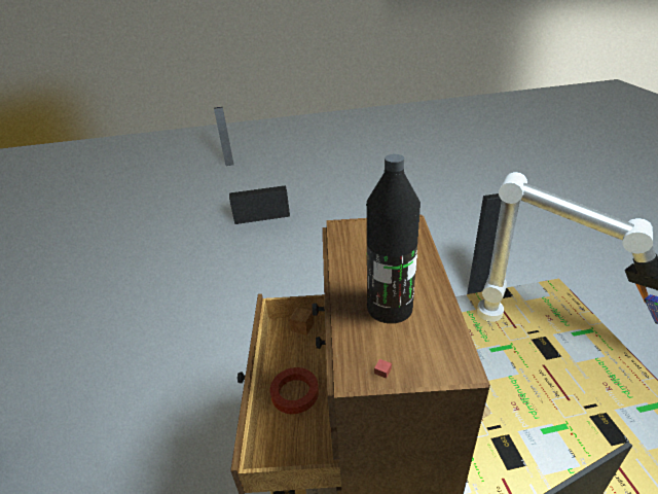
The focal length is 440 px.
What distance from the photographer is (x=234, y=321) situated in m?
2.479

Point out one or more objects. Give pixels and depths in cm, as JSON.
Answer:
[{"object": "cube", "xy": [301, 321], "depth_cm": 119.9}, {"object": "bottle", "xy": [392, 244], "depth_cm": 71.3}]

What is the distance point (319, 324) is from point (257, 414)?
0.315 meters

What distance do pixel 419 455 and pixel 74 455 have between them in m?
1.722

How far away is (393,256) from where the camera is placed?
0.727m

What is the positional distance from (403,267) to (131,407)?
1.825 m

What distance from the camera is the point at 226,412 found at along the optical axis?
200.6cm

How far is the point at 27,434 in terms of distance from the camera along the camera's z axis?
6.483ft

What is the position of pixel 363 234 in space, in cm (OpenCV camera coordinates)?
(8.4, -3.1, 106.5)

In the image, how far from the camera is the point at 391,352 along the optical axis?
2.498 ft

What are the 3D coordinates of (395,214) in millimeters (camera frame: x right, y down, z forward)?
(103, -50, 682)

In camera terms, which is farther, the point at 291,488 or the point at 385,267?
the point at 291,488

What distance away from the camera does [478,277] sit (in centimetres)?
241.4

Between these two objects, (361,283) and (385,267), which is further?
(361,283)

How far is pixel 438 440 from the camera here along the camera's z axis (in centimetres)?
77.4

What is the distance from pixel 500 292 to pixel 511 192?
366mm

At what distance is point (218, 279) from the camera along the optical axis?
2.797 m
